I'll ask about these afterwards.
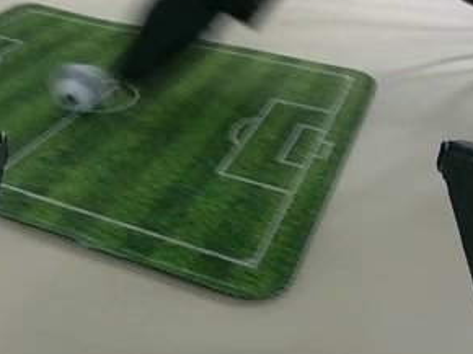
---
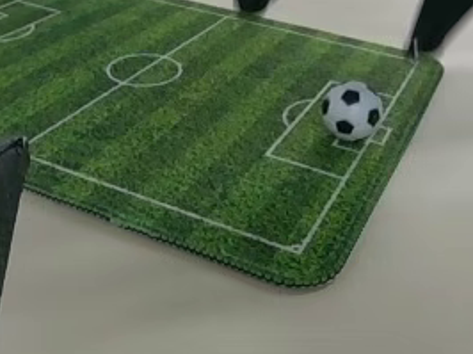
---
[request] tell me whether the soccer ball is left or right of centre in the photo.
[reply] Right
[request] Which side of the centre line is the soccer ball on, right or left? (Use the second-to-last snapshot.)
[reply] Left
